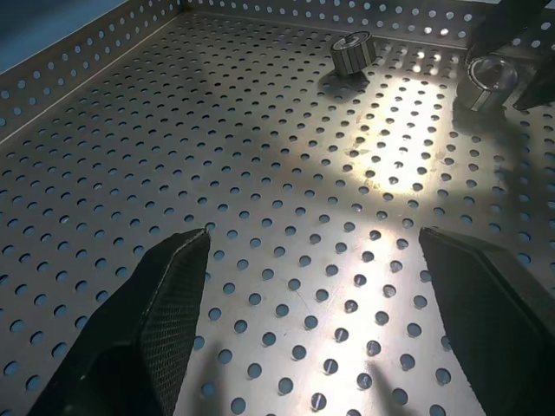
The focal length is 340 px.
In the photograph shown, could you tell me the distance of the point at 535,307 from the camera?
0.062 m

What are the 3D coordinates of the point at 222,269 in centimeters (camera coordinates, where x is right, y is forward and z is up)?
(-3.1, 19.0, -3.4)

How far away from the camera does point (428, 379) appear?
148mm

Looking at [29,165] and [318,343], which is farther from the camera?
[29,165]

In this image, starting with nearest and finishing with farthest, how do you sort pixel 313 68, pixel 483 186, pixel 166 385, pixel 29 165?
pixel 166 385, pixel 483 186, pixel 29 165, pixel 313 68

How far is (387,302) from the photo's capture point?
0.171 meters

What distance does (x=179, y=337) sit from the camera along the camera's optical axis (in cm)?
7.6

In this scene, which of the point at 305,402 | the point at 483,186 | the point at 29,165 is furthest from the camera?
the point at 29,165

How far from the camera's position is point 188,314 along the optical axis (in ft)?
0.273

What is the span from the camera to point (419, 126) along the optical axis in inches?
9.95

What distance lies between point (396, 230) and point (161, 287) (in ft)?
0.515

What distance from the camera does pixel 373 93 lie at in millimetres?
282

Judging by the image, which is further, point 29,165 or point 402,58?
point 402,58

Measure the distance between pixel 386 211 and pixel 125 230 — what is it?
160mm

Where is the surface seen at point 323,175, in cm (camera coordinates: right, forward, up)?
(3.0, 22.8, 2.1)

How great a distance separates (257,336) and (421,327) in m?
0.078

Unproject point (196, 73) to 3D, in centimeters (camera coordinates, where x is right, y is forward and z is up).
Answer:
(-7.8, 32.5, 12.7)

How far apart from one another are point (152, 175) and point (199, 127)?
0.056 m

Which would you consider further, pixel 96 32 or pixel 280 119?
pixel 96 32

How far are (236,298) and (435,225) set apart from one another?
11.9 cm

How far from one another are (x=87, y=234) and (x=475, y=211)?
0.772ft

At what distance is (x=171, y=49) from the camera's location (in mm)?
361

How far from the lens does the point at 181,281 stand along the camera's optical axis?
8.0 cm
